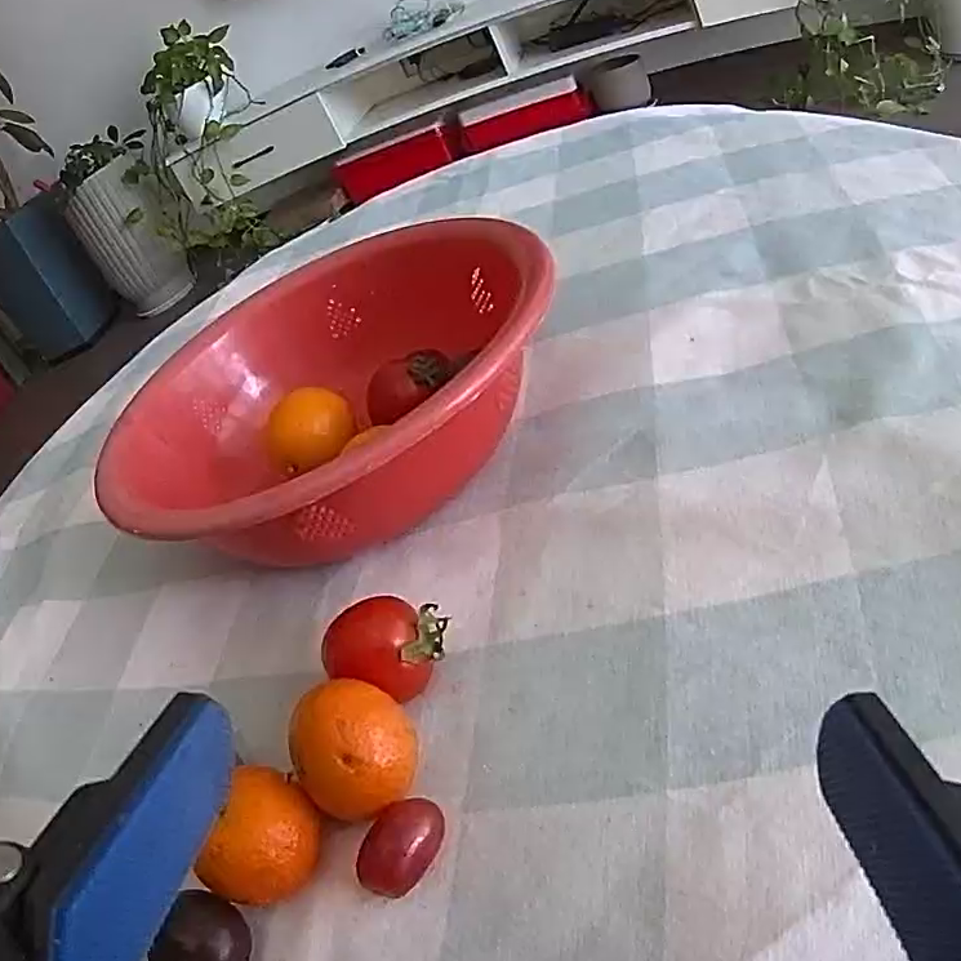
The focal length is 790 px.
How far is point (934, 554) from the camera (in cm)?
19.1
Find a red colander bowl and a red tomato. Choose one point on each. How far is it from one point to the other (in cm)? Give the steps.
Red colander bowl: at (185, 465), depth ≈ 31.7 cm
Red tomato: at (386, 639), depth ≈ 21.2 cm
Gap across the image ≈ 11.8 cm
Depth gap = 31.7 - 21.2 = 10.5 cm
Total distance = √(gap across the image² + depth gap²) = √(11.8² + 10.5²) = 15.8 cm
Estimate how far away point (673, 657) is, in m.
0.20
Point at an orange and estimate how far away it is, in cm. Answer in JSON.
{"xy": [350, 738], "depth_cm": 18.2}
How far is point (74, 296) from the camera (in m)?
2.27
